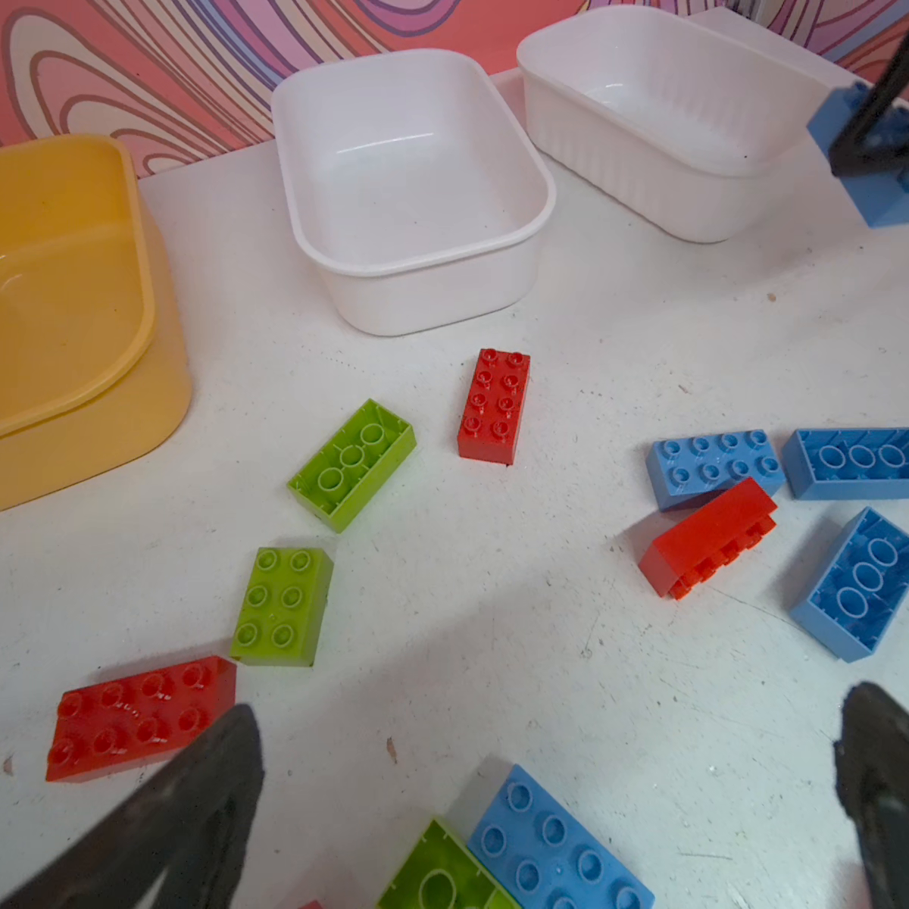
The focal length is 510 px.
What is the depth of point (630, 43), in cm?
47.7
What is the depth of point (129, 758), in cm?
20.5
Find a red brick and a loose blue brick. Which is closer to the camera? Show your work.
Red brick: at (494, 404), depth ≈ 29.3 cm
Loose blue brick: at (551, 841), depth ≈ 18.7 cm
Comparison: 18.7 < 29.3
Closer: loose blue brick
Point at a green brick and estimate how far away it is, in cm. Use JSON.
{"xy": [445, 873], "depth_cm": 18.3}
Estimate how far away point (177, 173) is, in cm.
44.6
